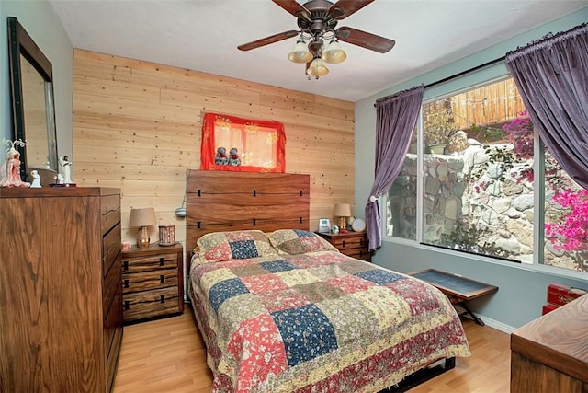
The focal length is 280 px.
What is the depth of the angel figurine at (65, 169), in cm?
174.9
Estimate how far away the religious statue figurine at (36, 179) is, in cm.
145.4
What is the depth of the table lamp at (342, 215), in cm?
409.0
